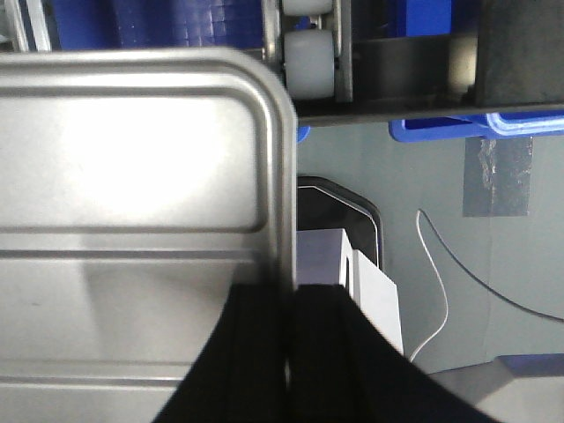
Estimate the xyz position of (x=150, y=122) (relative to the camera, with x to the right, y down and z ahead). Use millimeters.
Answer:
(-34, -19, 114)

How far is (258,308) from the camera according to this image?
99mm

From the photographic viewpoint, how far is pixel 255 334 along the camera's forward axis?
90 millimetres

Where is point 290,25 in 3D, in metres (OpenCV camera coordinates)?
(0.004, -0.080, 0.206)

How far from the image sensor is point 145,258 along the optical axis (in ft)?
0.421

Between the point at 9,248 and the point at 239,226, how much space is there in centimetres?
6.9

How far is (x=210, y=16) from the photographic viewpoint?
0.681 m

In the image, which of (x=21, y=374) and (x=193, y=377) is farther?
(x=21, y=374)

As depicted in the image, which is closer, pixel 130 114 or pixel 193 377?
pixel 193 377

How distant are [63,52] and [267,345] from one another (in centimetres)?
8.3

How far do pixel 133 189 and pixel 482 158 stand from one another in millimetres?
970

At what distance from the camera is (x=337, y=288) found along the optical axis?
0.107 meters

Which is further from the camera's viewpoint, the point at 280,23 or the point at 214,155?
the point at 280,23

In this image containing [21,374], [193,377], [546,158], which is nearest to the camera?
[193,377]

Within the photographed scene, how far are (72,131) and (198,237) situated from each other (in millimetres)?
44

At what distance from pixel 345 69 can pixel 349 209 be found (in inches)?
26.81

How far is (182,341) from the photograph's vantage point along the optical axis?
136 mm

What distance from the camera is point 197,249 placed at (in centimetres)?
12.6

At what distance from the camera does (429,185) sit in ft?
3.204

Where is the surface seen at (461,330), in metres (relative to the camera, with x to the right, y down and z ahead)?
(0.447, 0.338, 1.090)

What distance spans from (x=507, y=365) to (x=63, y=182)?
1.302ft

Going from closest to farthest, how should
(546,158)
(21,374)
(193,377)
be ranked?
(193,377) → (21,374) → (546,158)

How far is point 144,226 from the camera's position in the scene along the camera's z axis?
125 millimetres
